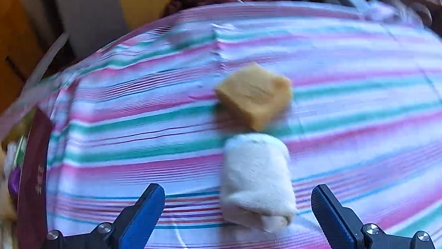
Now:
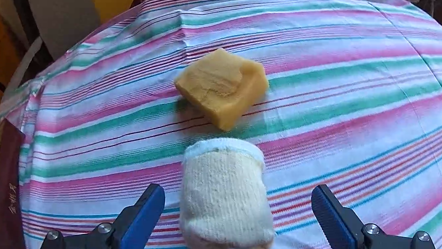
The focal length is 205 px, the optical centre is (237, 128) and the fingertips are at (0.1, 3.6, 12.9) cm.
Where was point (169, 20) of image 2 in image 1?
[205, 33]
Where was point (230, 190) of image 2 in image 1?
[265, 171]
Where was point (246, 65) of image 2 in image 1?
[277, 78]
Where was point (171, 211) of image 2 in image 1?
[208, 194]
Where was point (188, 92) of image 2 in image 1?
[229, 97]
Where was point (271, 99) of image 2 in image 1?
[294, 107]
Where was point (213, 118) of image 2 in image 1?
[247, 120]
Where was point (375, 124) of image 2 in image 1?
[378, 133]
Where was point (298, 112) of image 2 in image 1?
[315, 119]
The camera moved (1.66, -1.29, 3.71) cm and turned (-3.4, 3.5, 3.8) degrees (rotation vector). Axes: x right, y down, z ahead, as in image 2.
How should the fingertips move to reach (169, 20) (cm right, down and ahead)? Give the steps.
Match in image 1: (205, 33)
Lens distortion: too large to triangulate
Depth by eye: about 25.2 cm
Right of the camera: about -9.7 cm
Down from the camera: about -15.4 cm
Offset = (right, down, depth) - fingertips = (-9.7, -15.4, 25.2) - (0.1, 3.6, 12.9) = (-9.8, -19.0, 12.3) cm
Between the fingers? no
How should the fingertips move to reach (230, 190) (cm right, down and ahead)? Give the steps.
Match in image 1: (265, 171)
Lens distortion: small
With the camera's turn undone = (265, 171) rotated by (3.4, -3.5, -3.8) degrees = (254, 157)
Parallax in y = 157 - 190 = -33 px
Pixels from centre = 157 - 128 = 29 px
Depth = (focal length * move down - pixels from centre * move ahead) / parallax = (205 * (-1.29) - 29 * 3.71) / (-33) = (-264.45 - 107.59) / (-33) = -372.04 / (-33) = 11.3 cm
Right of the camera = (x - centre x) * depth / focal length = (230 - 237) * 11.3 / 205 = -0.4 cm
Down from the camera = (y - centre y) * depth / focal length = (190 - 128) * 11.3 / 205 = 3.4 cm
Offset = (right, down, depth) - fingertips = (-0.4, 3.4, 11.3) - (0.1, 3.6, 12.9) = (-0.5, -0.2, -1.6) cm
Between the fingers? yes
